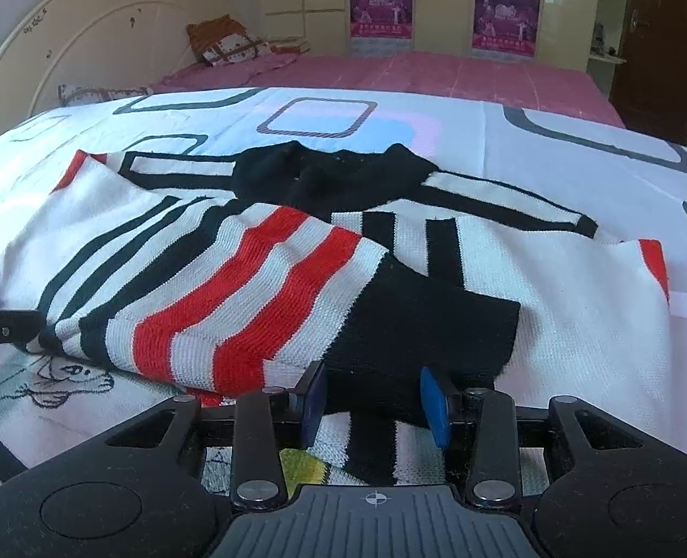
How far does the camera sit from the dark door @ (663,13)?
64 in
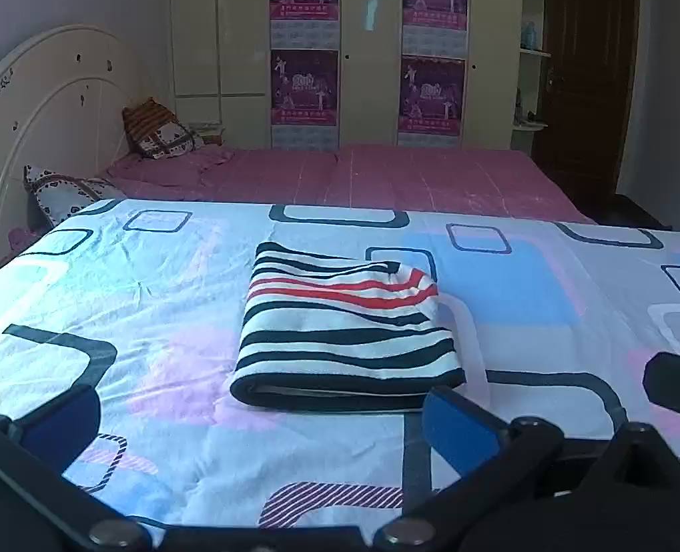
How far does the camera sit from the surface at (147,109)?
81 in
